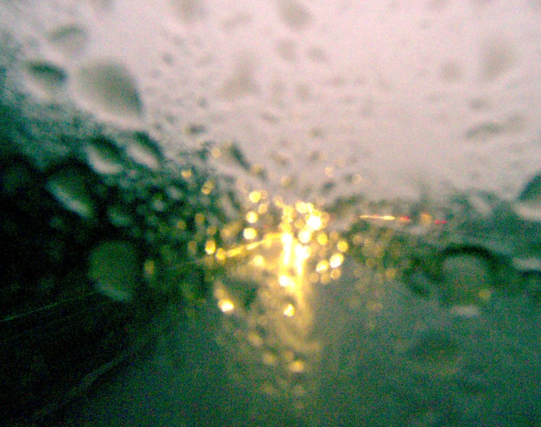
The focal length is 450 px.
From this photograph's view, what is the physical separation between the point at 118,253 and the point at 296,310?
1447 cm

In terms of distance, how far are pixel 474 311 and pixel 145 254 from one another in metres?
21.1

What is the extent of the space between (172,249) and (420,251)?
1586 cm

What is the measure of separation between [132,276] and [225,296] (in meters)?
7.71

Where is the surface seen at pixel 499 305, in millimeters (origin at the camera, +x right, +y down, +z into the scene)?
(5239, 2110, 9963)

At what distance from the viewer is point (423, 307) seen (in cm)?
989

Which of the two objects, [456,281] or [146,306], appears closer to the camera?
[146,306]

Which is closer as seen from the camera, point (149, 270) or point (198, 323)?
point (198, 323)

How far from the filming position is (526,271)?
41.4 ft

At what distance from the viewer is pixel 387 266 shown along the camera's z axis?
65.3 ft

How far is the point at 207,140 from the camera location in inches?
2432

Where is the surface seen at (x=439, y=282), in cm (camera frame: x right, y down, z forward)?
(536, 220, 1393)

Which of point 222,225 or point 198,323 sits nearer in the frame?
point 198,323

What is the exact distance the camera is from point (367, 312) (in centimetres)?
945

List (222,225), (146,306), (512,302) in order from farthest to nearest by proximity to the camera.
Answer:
(222,225)
(512,302)
(146,306)

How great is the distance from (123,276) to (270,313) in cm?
1082

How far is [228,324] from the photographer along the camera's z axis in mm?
8177

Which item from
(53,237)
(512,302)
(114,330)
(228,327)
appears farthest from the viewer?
(53,237)

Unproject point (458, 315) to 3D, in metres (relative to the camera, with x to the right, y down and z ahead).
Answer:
(4.09, 2.23, 9.49)

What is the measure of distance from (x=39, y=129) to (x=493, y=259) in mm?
19518

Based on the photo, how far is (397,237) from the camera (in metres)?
38.6

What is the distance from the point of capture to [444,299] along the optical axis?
10.9 m

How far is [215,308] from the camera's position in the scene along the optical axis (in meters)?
9.98
